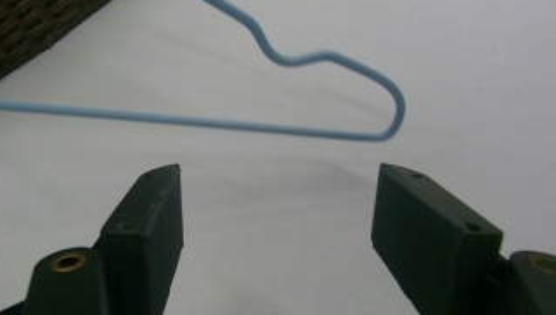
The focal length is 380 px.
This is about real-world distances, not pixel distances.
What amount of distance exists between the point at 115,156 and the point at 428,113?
207 mm

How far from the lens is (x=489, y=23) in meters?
0.29

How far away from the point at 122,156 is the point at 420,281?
217 mm

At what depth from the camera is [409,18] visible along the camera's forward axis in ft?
0.99

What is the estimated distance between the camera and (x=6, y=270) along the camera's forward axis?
20.7 centimetres

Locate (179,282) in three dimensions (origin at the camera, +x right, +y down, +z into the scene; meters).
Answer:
(-0.053, 0.067, 0.193)

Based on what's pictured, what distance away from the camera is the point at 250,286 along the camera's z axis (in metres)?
0.19

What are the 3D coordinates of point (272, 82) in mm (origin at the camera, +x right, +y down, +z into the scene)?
(-4, -54, 277)

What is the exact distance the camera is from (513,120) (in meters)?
0.23

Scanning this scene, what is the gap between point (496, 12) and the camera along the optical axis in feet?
0.97

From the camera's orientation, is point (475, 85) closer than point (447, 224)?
No

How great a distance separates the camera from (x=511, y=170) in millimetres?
214

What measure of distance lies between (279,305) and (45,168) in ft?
0.63

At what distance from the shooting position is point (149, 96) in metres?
0.28

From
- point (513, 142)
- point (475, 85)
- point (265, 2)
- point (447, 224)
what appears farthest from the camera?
point (265, 2)

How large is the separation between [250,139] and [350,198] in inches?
2.98

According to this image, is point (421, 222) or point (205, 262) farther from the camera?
point (205, 262)

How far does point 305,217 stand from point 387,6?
0.20 metres

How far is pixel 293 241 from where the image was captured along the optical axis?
201 millimetres

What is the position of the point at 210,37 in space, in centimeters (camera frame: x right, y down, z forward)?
(-5.8, -10.1, 31.9)

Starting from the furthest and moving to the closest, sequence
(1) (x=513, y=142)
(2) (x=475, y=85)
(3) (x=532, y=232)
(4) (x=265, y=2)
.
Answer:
(4) (x=265, y=2), (2) (x=475, y=85), (1) (x=513, y=142), (3) (x=532, y=232)

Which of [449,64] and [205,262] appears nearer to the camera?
[205,262]

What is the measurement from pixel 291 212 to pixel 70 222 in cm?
13.9
